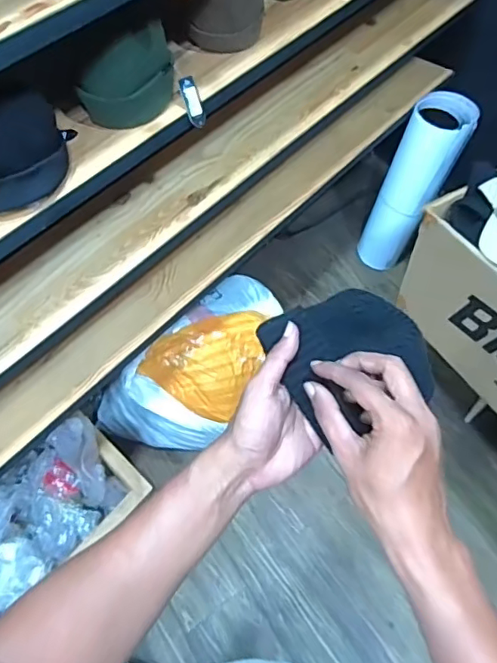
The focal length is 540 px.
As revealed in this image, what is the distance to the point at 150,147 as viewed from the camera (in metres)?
0.739

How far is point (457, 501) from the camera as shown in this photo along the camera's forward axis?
1.588 metres

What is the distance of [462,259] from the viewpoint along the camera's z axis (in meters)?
1.125

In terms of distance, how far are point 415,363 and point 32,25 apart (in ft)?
1.627

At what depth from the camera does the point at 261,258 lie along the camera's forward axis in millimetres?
1797

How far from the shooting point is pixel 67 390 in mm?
1029

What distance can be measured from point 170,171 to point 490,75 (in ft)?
3.528

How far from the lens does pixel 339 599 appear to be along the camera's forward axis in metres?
1.417

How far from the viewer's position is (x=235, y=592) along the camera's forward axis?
4.689 feet

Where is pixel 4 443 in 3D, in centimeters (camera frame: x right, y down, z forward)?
(-44.6, 19.8, 98.6)

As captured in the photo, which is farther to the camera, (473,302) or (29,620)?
(473,302)

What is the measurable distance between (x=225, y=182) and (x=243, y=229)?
221 mm

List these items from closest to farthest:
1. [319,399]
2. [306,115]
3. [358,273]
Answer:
1. [319,399]
2. [306,115]
3. [358,273]

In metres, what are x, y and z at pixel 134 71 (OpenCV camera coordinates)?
(-0.153, -0.353, 0.674)

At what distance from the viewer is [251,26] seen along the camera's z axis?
2.588 ft

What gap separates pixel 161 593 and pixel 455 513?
1.317 meters

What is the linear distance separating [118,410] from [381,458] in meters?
1.172

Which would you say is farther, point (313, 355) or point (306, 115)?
point (306, 115)

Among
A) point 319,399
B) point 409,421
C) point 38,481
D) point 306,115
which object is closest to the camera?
point 409,421

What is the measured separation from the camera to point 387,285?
5.991ft

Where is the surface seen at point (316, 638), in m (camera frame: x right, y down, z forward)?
(0.147, 0.695, 1.394)

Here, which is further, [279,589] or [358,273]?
[358,273]

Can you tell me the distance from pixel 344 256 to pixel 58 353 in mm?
1133
